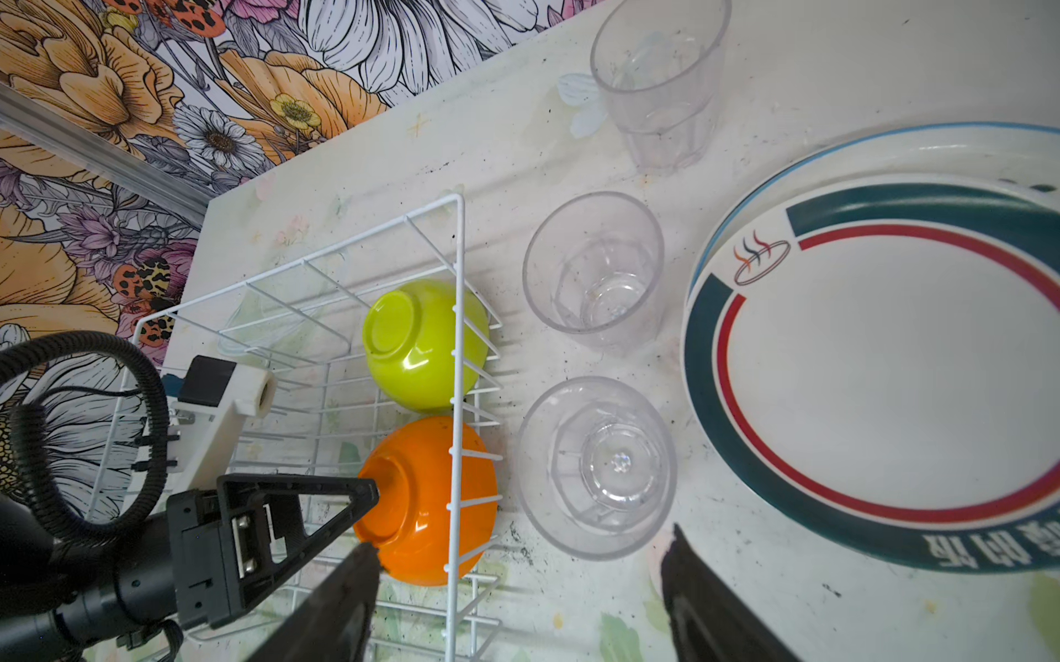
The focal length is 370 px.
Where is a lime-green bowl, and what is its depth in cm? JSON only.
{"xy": [410, 323], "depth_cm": 27.5}
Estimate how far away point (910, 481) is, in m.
0.169
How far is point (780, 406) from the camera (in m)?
0.201
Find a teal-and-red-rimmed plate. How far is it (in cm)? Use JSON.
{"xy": [874, 311], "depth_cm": 19.7}
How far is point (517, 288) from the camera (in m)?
0.343
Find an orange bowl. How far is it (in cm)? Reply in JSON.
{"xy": [410, 463], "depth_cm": 25.1}
